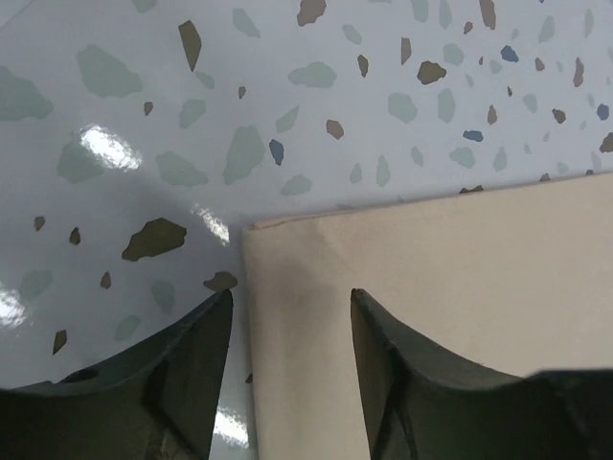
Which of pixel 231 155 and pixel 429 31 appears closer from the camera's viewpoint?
pixel 231 155

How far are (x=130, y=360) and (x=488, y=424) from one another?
70 mm

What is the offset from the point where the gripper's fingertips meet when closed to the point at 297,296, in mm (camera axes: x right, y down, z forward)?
(1, 6, 28)

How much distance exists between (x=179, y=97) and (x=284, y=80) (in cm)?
4.6

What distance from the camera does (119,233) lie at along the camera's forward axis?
141mm

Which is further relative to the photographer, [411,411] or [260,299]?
[260,299]

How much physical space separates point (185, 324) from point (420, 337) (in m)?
0.06

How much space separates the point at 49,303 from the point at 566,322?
1.042 feet

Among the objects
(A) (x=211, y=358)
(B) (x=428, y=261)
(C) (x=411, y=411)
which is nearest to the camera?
(C) (x=411, y=411)

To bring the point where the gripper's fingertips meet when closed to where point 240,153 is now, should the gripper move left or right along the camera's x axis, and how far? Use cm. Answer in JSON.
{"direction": "left", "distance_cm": 2.2}

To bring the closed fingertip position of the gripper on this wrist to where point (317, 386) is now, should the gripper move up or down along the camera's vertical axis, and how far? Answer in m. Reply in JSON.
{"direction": "down", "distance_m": 0.052}

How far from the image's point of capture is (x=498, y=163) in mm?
227

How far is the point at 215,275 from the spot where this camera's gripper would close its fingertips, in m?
0.04

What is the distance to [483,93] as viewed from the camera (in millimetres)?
217

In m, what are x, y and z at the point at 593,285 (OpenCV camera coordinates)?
(0.216, 0.040, 0.284)

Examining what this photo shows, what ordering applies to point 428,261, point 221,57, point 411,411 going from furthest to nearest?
point 428,261, point 221,57, point 411,411

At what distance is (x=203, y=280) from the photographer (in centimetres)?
15.7

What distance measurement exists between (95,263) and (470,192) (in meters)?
0.20

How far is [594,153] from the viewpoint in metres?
0.27

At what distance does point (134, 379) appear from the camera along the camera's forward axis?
6.8 cm

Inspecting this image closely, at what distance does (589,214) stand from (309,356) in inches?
9.27

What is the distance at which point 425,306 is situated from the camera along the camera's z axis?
0.21 meters

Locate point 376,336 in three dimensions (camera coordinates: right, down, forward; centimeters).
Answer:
(1.7, 2.7, 9.7)

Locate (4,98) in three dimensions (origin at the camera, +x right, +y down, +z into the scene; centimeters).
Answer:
(-10.3, -4.5, 12.3)

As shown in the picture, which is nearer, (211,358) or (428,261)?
(211,358)

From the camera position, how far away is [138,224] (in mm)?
144

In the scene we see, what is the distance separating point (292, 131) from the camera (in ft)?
0.55
